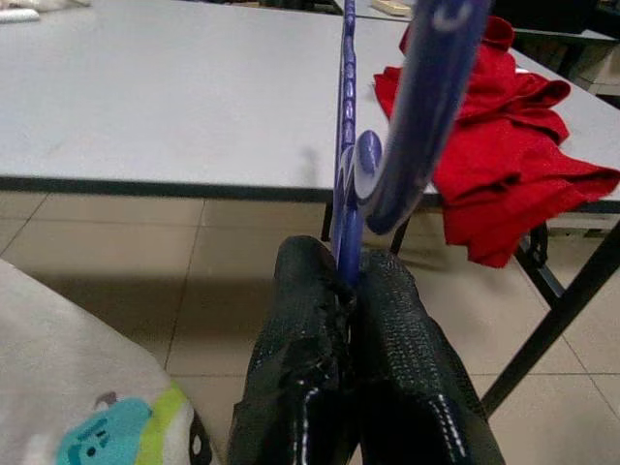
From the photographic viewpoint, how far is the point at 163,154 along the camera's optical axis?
1.033 feet

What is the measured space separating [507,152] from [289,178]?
189 millimetres

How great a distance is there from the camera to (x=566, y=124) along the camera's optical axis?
1.429 feet

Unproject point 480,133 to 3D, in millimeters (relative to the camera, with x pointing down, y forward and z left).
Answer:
(-92, 367, -163)

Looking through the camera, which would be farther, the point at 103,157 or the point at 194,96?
the point at 194,96

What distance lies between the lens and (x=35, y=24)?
1.780 ft

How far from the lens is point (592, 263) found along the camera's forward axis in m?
0.496

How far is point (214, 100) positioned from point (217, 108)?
1.9 cm

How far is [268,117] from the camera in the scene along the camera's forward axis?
381 mm

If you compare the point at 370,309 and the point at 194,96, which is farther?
the point at 194,96

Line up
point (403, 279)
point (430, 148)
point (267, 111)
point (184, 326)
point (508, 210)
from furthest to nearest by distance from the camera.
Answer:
point (184, 326)
point (267, 111)
point (508, 210)
point (403, 279)
point (430, 148)

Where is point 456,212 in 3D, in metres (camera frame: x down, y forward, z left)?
(-0.015, 0.307, -0.117)

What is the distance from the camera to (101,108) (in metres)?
0.367

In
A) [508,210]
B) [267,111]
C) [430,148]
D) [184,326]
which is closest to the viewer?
[430,148]

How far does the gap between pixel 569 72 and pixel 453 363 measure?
1206 millimetres

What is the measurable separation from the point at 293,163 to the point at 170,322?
794mm

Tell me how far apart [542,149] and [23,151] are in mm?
424

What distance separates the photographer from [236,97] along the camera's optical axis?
0.412 metres

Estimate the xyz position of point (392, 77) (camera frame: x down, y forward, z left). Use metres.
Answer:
(-0.182, 0.467, -0.102)

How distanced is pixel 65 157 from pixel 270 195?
0.517ft

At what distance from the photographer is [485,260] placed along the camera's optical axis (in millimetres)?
317

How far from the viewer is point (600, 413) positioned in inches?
35.44

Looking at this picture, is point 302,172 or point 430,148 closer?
point 430,148
